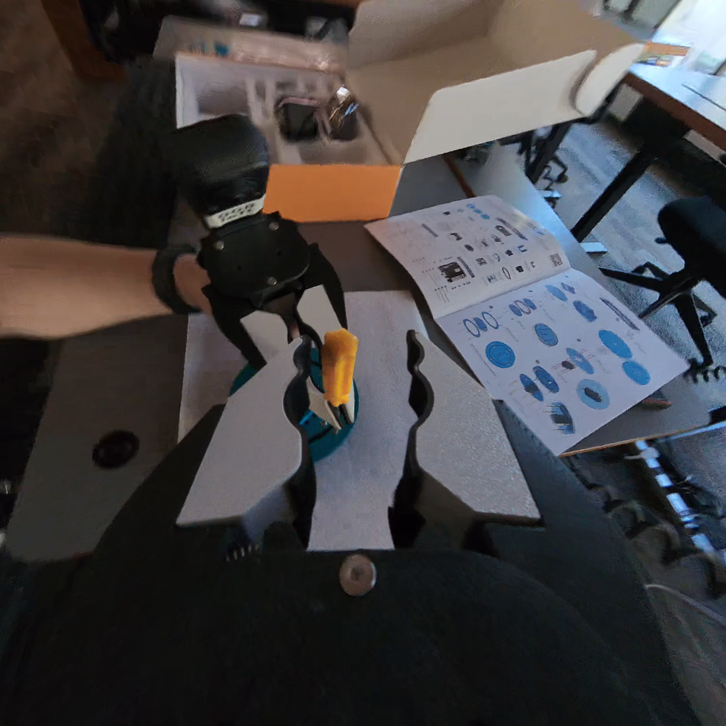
What's the distance to the surface at (571, 105) from the camera position? Answer in a sentence.
=> It's about 43.2 cm away.
What depth would a depth sensor at the camera report for the surface at (475, 233)? Tell me briefly.
=> Somewhere near 48.9 cm.
What is the Euclidean distance between the surface at (490, 104) and the surface at (717, 565)? Answer in a sentence.
=> My estimate is 59.6 cm.
Does the surface at (197, 154) lie beyond 5.2 cm of the camera?
=> Yes.
The surface at (475, 233) to the surface at (705, 46), how far? Tell me briefly.
=> 393.8 cm or so.
please estimate depth for the surface at (490, 104)
Answer in a sentence.
=> I'd estimate 39.7 cm.
How far back from the lens is the surface at (329, 522)? Answer in a sentence.
=> Its depth is about 26.5 cm.
Say which is more distant from the camera: the surface at (717, 565) or the surface at (705, 46). Answer in a sentence.
=> The more distant is the surface at (705, 46).
